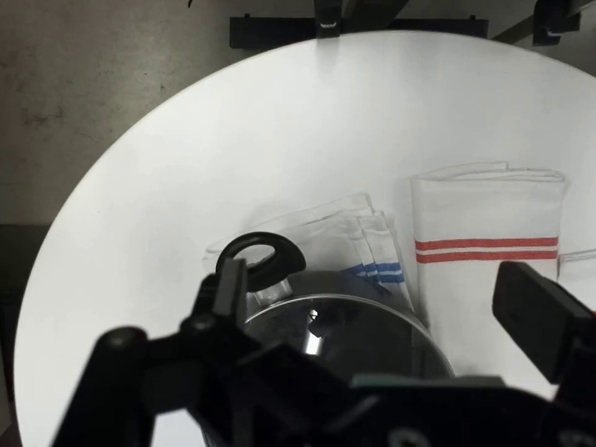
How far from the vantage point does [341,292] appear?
0.424 metres

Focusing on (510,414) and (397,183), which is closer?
(510,414)

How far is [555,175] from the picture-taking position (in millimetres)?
487

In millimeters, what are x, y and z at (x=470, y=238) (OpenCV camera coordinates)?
(188, 16, 502)

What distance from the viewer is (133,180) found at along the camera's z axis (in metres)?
0.516

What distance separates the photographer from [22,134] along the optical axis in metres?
1.342

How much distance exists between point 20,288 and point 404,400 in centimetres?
100.4

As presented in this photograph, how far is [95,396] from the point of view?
0.289 ft

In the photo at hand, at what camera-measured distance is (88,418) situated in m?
0.083

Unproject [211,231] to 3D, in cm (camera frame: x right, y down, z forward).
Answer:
(-10.1, 1.0, 52.5)

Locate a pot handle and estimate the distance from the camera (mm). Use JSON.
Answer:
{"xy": [283, 264], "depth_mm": 410}

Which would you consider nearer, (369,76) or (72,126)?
(369,76)

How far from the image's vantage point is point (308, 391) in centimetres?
8.6

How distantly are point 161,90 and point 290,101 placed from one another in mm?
922

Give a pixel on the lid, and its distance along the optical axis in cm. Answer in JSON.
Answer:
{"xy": [375, 335], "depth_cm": 43.3}

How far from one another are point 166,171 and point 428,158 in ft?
0.951

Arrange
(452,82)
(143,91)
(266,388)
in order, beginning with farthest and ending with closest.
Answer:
(143,91)
(452,82)
(266,388)

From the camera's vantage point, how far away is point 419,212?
1.622 feet

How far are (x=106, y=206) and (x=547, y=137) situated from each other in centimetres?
49.1
